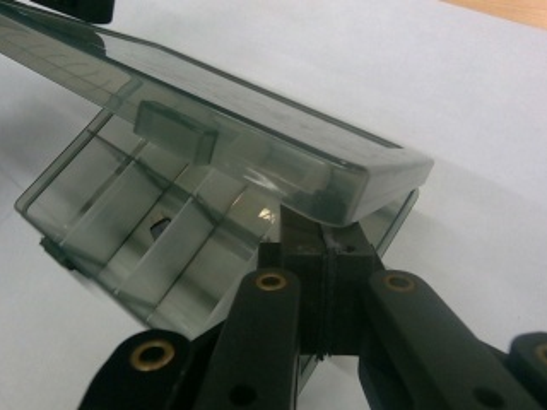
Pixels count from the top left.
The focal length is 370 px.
- which one is more distant pixel x=346, y=380 or pixel x=88, y=245
- pixel x=88, y=245
- Which is closer: pixel x=76, y=149, pixel x=205, y=110?
- pixel x=205, y=110
- How far would I have to move to get from pixel x=346, y=380 to pixel x=88, y=245 in a straight line in inches? No need to be exact.
- 6 inches
- Compute the depth of pixel x=158, y=221 in camera coordinates. [inches] No need to be exact.
- 10 inches
- Pixel x=101, y=205 — depth in inches? No need to be exact.
- 9 inches
- So how far away from us is pixel x=192, y=251 in this picture in inches? No need to be exact.
- 9 inches
